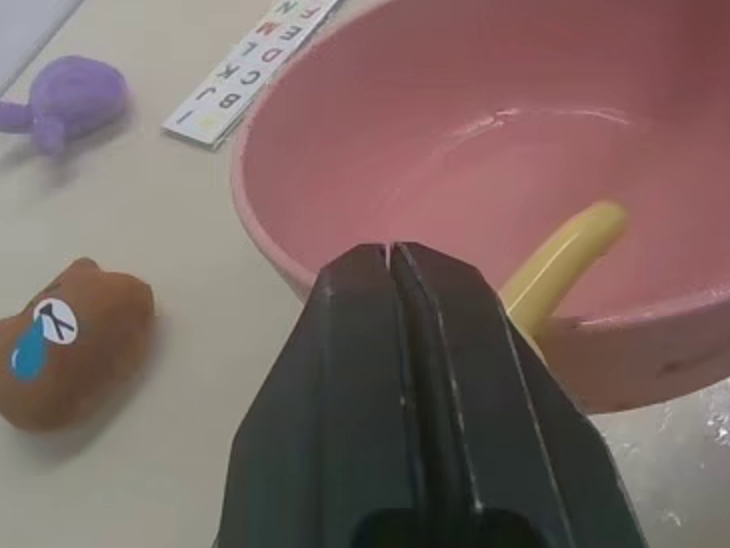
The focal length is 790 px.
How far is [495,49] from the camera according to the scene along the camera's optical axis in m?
0.214

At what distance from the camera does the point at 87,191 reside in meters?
0.529

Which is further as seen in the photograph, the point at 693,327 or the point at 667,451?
the point at 667,451

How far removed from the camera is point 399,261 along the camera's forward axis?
8.6cm

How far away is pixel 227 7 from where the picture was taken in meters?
0.612

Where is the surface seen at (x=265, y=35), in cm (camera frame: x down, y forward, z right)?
(-17.4, 55.9, -7.3)

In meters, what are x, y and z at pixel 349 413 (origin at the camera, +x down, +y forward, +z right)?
(0.011, 0.063, -0.001)

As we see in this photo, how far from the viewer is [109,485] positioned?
1.281 feet

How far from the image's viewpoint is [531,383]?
0.068m

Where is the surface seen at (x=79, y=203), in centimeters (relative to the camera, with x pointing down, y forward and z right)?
(-4.8, 52.5, -19.4)

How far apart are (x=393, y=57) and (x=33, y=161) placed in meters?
0.440

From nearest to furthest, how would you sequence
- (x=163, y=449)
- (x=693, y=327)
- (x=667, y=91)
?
(x=693, y=327) → (x=667, y=91) → (x=163, y=449)

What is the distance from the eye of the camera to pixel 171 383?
0.413 meters

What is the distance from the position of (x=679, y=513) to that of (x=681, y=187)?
177 millimetres

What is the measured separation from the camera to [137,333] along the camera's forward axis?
0.410 m

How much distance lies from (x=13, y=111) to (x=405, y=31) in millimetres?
440

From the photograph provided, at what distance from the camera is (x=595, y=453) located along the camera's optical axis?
0.064 m

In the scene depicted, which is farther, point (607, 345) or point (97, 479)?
point (97, 479)

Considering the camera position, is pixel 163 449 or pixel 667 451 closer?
pixel 667 451

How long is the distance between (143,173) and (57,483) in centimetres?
21.2

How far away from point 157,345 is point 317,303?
0.373 metres

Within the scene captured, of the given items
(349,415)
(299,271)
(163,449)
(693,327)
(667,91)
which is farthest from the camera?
(163,449)

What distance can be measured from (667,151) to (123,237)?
0.376 m
